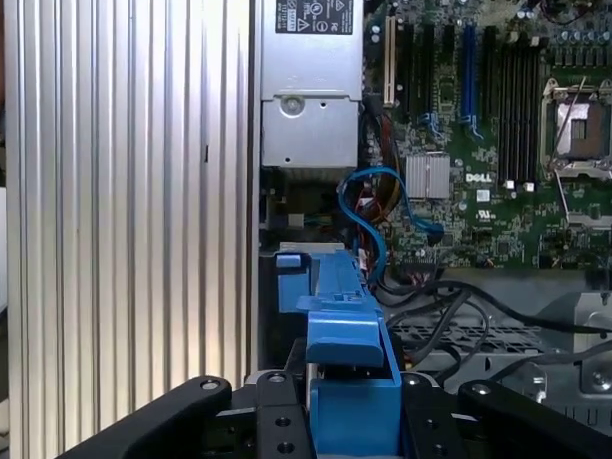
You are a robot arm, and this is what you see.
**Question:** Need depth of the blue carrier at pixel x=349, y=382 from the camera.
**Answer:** 10.5 centimetres

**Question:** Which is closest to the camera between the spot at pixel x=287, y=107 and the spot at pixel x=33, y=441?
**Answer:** The spot at pixel x=287, y=107

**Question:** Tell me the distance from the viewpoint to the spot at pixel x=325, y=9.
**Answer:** 25.4 centimetres

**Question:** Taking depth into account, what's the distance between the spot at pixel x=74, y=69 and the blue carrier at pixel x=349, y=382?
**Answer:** 45.3 centimetres

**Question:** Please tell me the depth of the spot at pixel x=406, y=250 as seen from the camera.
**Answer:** 40.3 centimetres

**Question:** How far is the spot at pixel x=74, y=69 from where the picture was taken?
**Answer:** 41.4 centimetres

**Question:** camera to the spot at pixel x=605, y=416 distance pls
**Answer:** 32.8 centimetres

